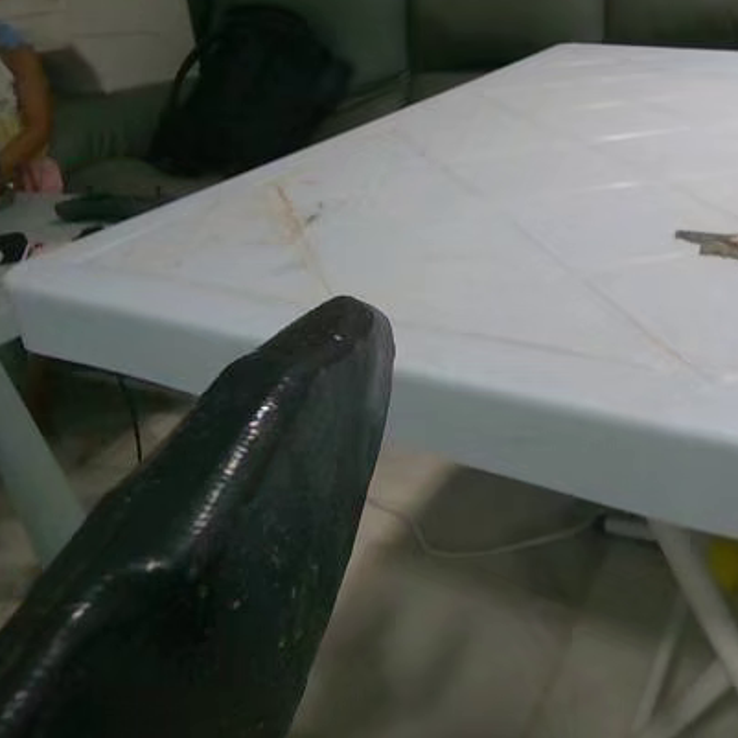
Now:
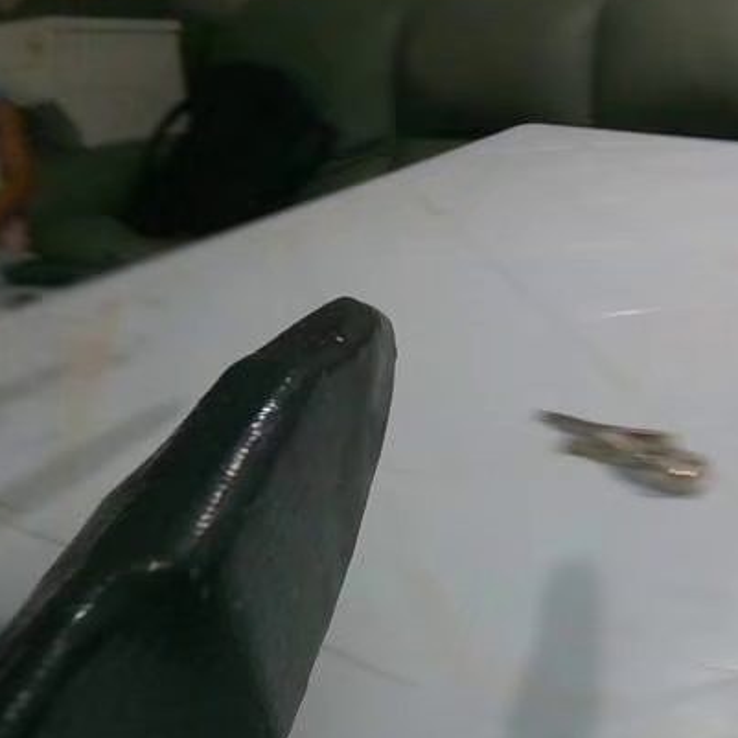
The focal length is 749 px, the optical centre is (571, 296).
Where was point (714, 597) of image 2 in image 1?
out of view
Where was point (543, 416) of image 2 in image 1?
[678, 235]
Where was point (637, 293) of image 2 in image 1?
[717, 159]
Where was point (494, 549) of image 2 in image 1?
[674, 306]
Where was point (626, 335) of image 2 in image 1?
[720, 186]
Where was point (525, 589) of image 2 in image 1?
[707, 325]
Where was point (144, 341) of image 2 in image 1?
[319, 205]
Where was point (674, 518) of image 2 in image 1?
out of view
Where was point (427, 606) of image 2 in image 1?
[641, 336]
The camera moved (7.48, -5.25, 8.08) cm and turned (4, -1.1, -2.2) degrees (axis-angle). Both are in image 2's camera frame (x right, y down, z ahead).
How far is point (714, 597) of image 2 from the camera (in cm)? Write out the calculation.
In image 1: out of view, so can't triangulate
Depth ~ 21.9 cm
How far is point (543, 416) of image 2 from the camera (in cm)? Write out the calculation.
In image 1: (678, 235)
Lens distortion: small
Without the rotation = (678, 235) rotated by (-4, 1.1, 2.2) degrees = (694, 292)
Shift in x = 694 - 543 = 151 px
Pixels from centre = 694 - 571 = 123 px
Depth = (focal length * move right - pixels from centre * move ahead) / shift = (749 * 7.48 - 123 * 8.08) / 151 = (5602.52 - 993.84) / 151 = 4608.68 / 151 = 30.5 cm
